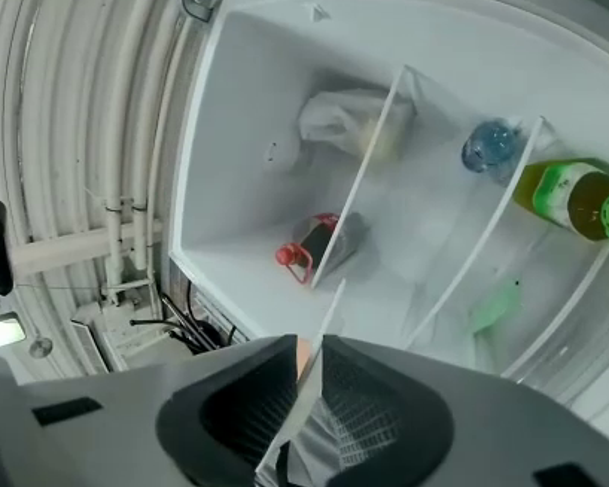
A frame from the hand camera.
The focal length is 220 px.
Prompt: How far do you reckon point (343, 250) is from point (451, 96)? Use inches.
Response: The 3D distance between point (343, 250) and point (451, 96) comes to 14.1 in.

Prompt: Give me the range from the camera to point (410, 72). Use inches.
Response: The distance between the lens and point (410, 72) is 10.4 in.

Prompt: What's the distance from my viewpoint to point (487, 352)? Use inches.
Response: Point (487, 352) sits 14.9 in from the camera.

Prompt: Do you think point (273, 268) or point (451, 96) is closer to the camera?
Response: Of point (451, 96) and point (273, 268), the one nearer the lens is point (451, 96).

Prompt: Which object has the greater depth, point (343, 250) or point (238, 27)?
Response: Of the two, point (343, 250) and point (238, 27), the farther is point (343, 250).

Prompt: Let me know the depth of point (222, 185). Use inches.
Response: In this image, the depth of point (222, 185) is roughly 15.8 in.

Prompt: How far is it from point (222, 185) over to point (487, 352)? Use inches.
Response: As the crow flies, point (222, 185) to point (487, 352) is 25.4 in.

